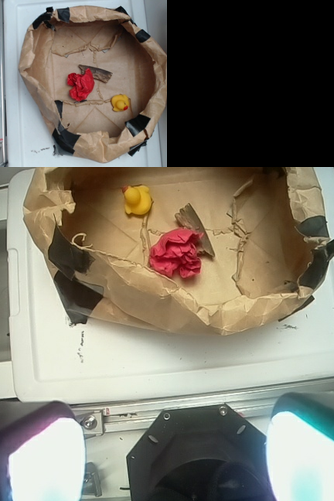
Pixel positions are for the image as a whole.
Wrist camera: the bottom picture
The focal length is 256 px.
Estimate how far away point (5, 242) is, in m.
0.312
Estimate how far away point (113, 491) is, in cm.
27.9
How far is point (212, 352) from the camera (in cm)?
28.9
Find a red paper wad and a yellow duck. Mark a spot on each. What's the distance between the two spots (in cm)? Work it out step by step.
Red paper wad: pixel (176, 253), depth: about 25.5 cm
Yellow duck: pixel (136, 200), depth: about 28.5 cm
Offset across the image: about 8.2 cm
Depth offset = 28.5 - 25.5 = 3.0 cm
Distance = sqrt(offset across the image^2 + depth offset^2) = sqrt(8.2^2 + 3.0^2) = 8.7 cm
